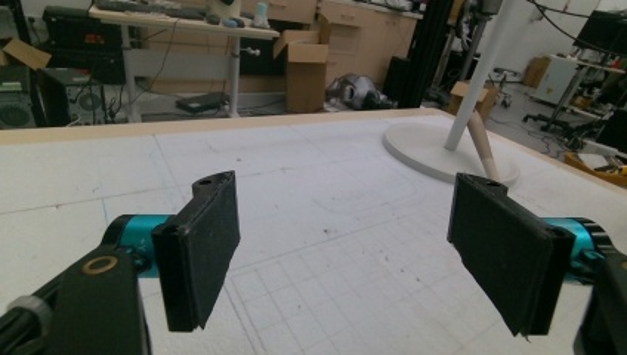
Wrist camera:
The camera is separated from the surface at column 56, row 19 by 2.1 meters.
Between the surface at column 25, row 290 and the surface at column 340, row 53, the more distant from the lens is the surface at column 340, row 53.
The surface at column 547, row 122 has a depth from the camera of 3.4 meters.
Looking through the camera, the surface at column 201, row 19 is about 1.5 meters away.
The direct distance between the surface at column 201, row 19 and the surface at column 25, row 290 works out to 1.6 meters.
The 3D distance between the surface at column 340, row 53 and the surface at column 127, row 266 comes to 3.3 meters.
